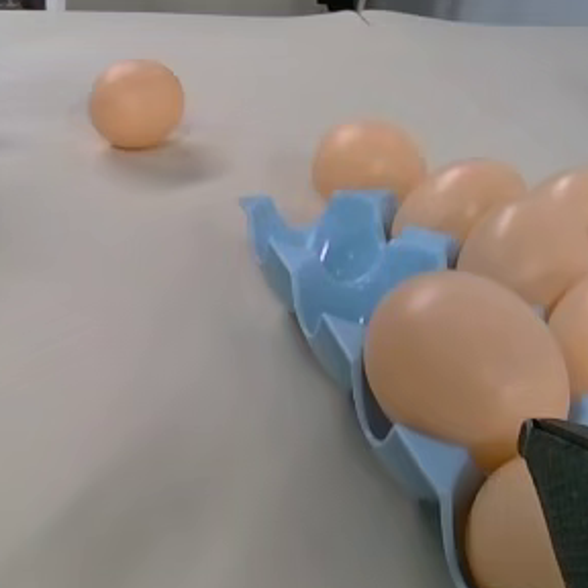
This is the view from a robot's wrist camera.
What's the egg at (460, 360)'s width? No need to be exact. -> 0.05 metres.
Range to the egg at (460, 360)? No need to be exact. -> 0.18 metres.
